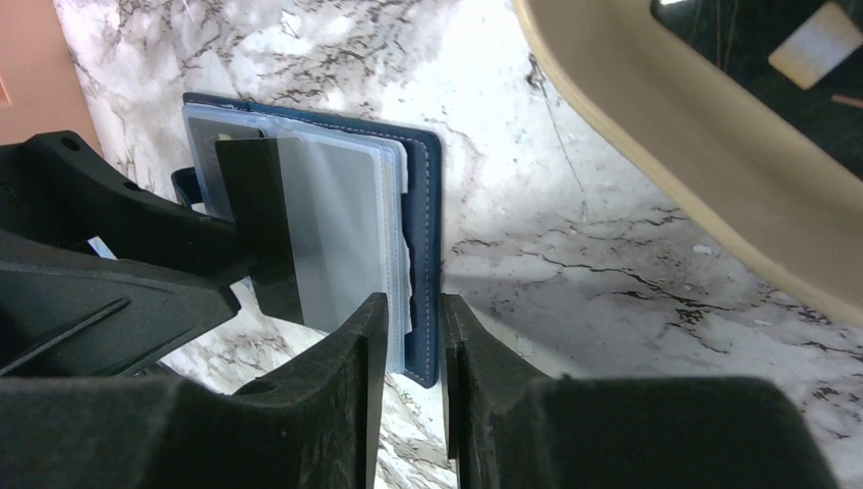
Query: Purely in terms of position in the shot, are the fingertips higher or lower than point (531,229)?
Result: lower
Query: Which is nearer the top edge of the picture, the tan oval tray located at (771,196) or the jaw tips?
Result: the tan oval tray located at (771,196)
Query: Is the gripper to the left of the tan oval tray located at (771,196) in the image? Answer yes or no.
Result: yes
